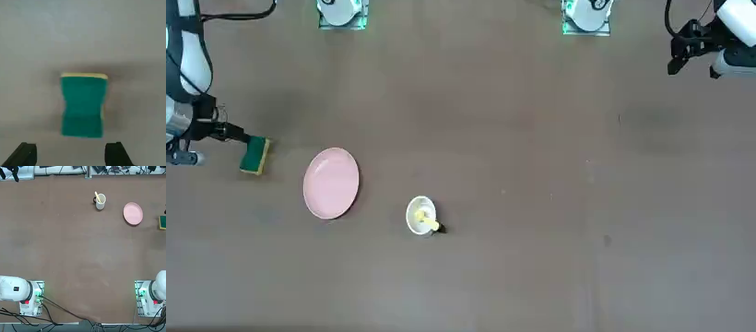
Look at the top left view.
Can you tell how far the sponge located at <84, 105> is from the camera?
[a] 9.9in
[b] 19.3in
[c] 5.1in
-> [a] 9.9in
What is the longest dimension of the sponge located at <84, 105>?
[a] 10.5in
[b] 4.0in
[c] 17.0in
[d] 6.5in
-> [b] 4.0in
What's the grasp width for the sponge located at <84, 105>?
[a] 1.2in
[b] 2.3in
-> [b] 2.3in
